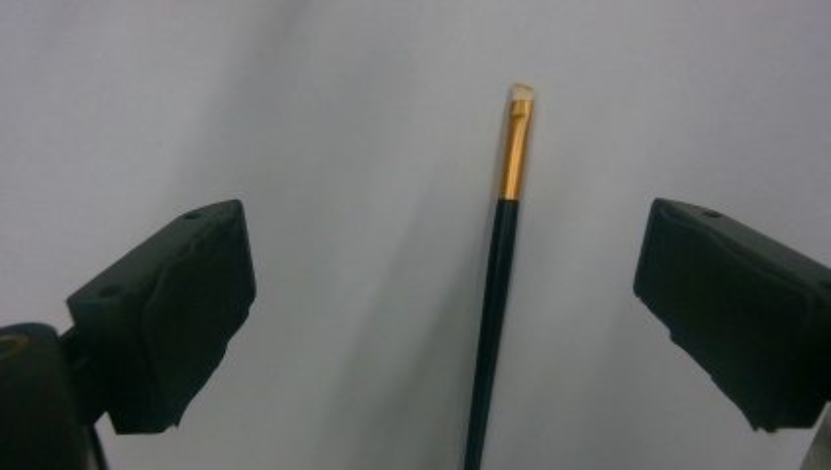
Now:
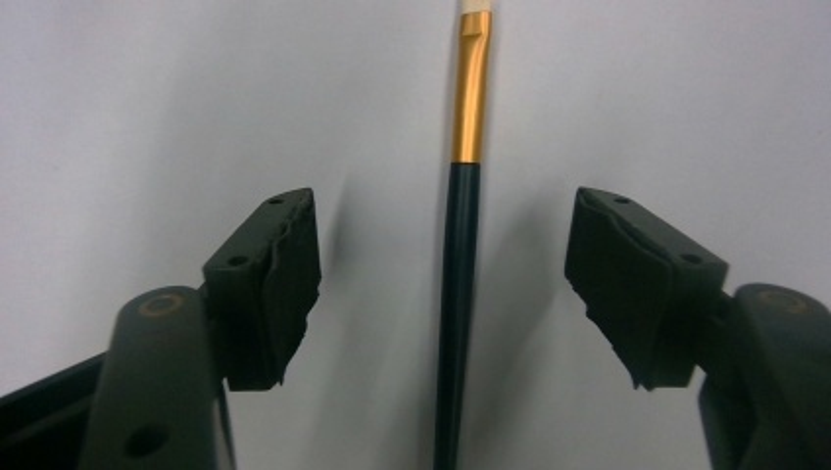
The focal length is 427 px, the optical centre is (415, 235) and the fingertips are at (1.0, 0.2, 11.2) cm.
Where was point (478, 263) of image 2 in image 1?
[513, 277]
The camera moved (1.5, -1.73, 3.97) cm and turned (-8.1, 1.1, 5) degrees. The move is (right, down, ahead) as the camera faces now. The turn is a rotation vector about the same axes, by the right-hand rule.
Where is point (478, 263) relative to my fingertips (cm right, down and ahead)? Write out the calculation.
Match in image 1: (513, 277)
Lens distortion: small
Without the rotation = (513, 277) rotated by (8.1, -1.1, -5) degrees = (505, 208)
Parallax in y = 208 - 263 = -55 px
Pixels from centre = 208 - 235 = -27 px
Depth = (focal length · move down - pixels from centre · move ahead) / parallax = (427 · (-1.73) - (-27) · 3.97) / (-55) = (-738.71 - (-107.19)) / (-55) = -631.52 / (-55) = 11.5 cm
Right of the camera = (x - centre x) · depth / focal length = (478 - 415) · 11.5 / 427 = 1.7 cm
Down from the camera = (y - centre y) · depth / focal length = (263 - 235) · 11.5 / 427 = 0.8 cm
Offset = (right, down, depth) - fingertips = (1.7, 0.8, 11.5) - (1.0, 0.2, 11.2) = (0.7, 0.6, 0.3) cm
Would the fingertips close on that exact spot? yes
